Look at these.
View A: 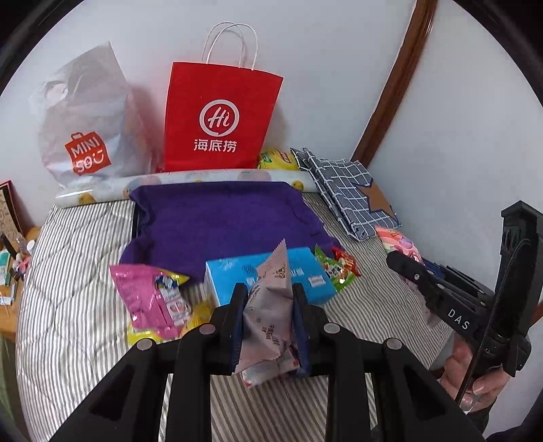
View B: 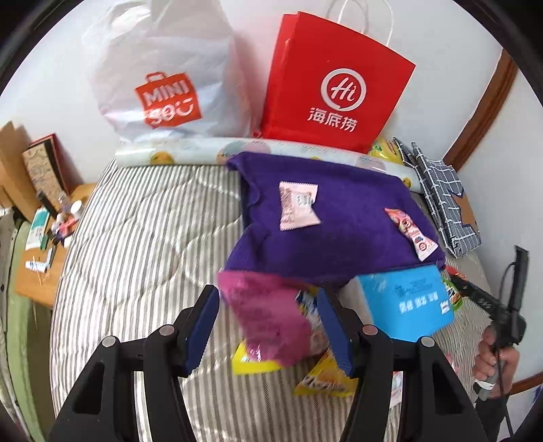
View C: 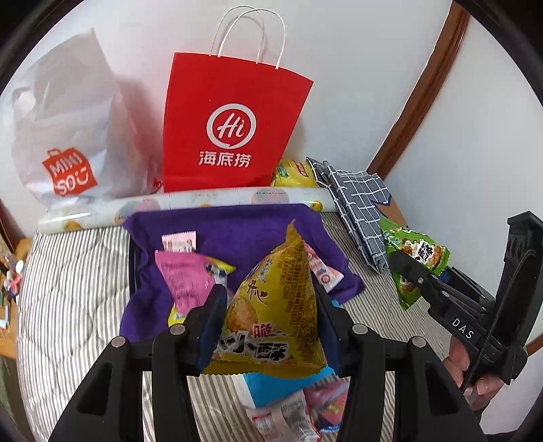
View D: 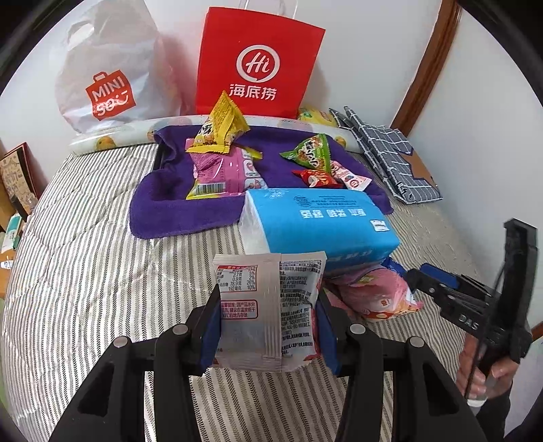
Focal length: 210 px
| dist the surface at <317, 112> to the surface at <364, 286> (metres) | 0.481 |
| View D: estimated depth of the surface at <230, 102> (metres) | 0.224 |
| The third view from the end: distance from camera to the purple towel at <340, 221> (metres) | 0.294 |
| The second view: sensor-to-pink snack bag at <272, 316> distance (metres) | 0.151 |
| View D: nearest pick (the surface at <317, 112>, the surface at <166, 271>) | surface at <166, 271> |
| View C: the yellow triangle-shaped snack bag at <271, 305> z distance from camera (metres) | 0.085 |
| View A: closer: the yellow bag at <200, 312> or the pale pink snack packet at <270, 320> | pale pink snack packet |
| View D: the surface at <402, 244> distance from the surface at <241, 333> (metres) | 0.297 |
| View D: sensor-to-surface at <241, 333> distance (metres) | 0.095 |
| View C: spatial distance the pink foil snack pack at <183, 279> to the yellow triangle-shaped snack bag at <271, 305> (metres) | 0.169 |
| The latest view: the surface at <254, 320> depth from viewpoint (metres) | 0.094 |
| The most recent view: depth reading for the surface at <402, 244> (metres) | 0.283 |
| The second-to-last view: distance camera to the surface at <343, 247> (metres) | 0.431 |
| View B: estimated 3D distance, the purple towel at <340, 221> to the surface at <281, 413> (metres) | 0.259 |
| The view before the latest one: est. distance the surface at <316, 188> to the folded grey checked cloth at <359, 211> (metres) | 0.116 |
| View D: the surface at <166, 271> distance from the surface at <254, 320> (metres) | 0.126 |
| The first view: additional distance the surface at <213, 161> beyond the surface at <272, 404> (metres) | 0.258 |
